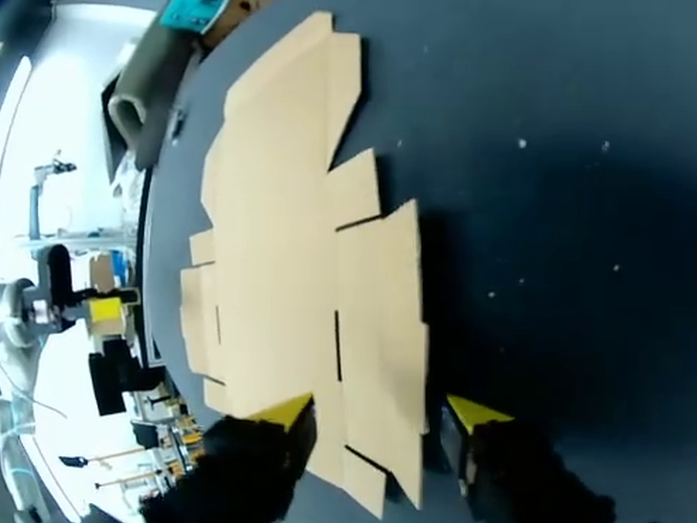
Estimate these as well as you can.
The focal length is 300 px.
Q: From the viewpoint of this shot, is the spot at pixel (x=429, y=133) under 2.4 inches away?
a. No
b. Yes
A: a. No
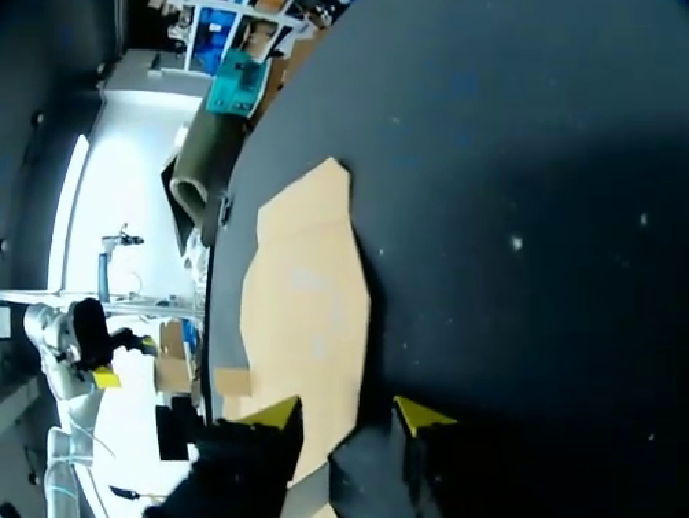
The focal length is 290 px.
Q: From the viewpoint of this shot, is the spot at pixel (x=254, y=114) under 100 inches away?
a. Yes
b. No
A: a. Yes
